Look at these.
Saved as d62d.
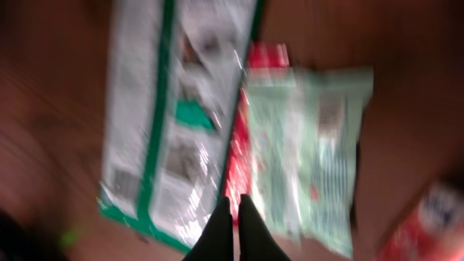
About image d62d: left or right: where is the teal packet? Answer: right
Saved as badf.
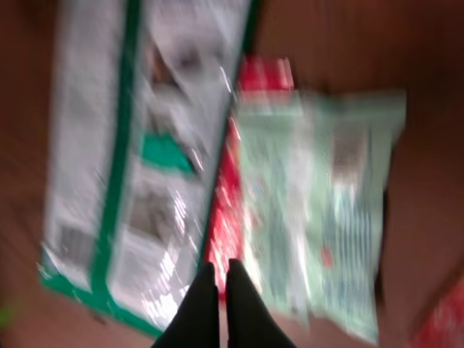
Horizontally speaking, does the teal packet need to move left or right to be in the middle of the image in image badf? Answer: left
